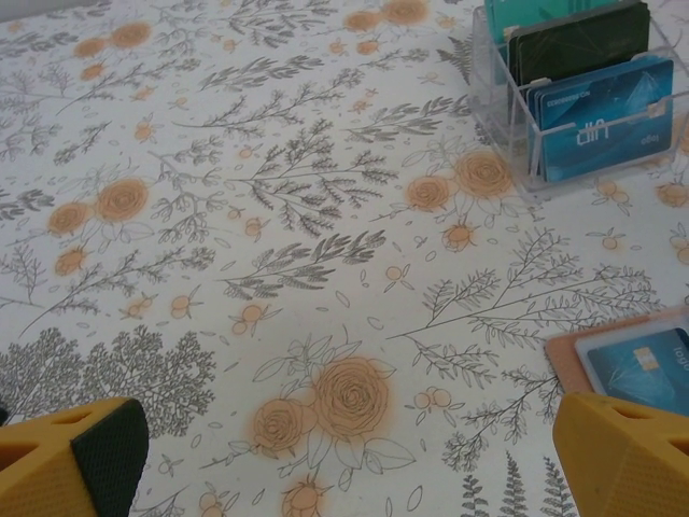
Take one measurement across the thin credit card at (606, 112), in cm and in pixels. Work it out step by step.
Physical size ≈ 6.0 cm
Edge pixels: (595, 72), (620, 162)
Size in the image = √((620 − 595)² + (162 − 72)²) = 93 px
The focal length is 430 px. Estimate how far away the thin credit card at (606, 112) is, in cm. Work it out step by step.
Depth = focal length × physical size / size in the image = 430 × 6.0 / 93 = 27.7 cm
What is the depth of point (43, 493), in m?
0.065
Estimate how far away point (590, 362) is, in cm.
21.4
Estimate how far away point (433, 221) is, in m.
0.276
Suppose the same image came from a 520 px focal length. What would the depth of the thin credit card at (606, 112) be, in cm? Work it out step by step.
Depth = focal length × physical size / size in the image = 520 × 6.0 / 93 = 33.5 cm
